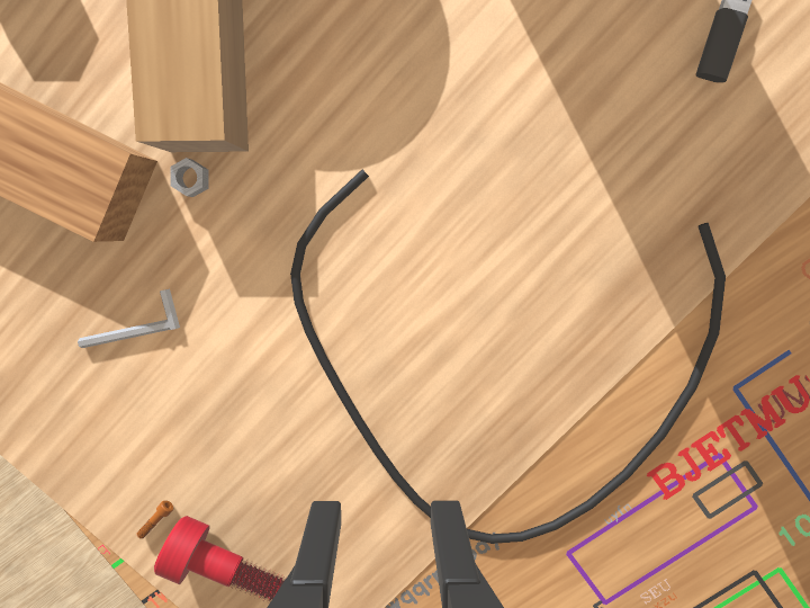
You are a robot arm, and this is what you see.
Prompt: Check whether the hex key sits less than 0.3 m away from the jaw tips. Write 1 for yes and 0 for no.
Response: 1

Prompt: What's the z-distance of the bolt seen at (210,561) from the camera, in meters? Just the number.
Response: 0.286

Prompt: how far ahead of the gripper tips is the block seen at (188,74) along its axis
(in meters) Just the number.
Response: 0.097

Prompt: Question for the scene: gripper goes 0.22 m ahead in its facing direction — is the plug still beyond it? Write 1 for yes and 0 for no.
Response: 0

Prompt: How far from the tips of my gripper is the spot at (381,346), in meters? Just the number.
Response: 0.127

